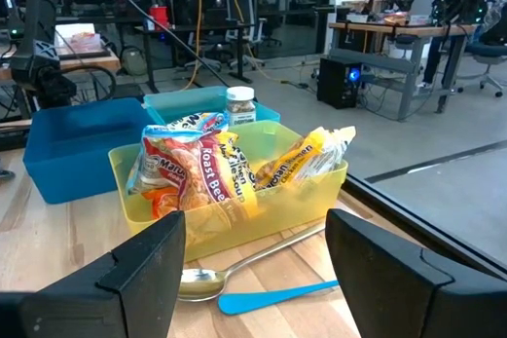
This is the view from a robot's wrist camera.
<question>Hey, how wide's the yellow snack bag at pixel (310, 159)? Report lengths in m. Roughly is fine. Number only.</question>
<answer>0.04</answer>
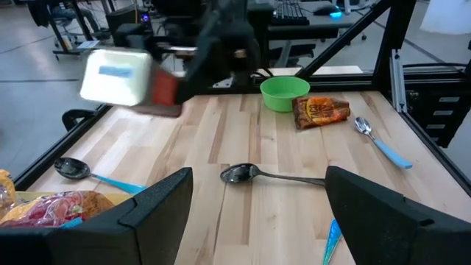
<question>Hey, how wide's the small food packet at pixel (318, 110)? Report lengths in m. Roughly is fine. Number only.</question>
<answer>0.06</answer>
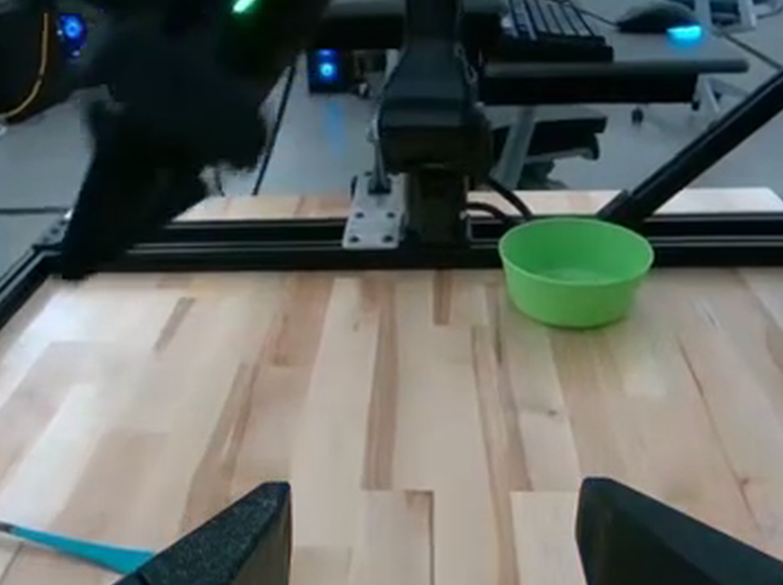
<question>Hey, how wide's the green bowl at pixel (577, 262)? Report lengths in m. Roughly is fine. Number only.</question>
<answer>0.11</answer>
